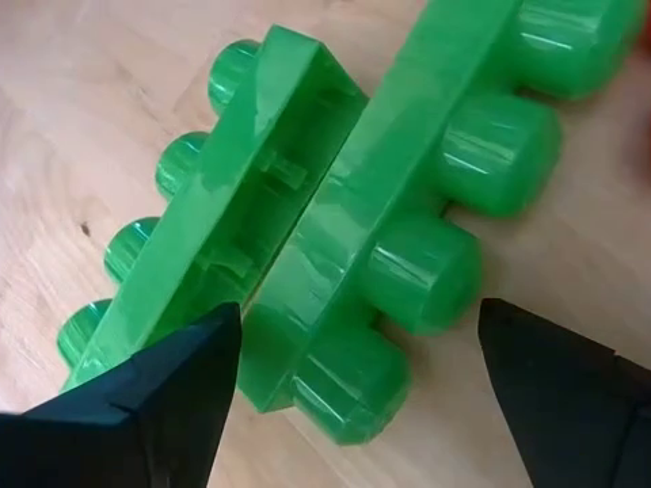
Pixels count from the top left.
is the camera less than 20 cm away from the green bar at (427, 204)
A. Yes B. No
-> A. Yes
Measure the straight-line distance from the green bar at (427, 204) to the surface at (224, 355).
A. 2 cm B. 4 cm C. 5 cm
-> C. 5 cm
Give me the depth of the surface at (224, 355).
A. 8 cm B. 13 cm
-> A. 8 cm
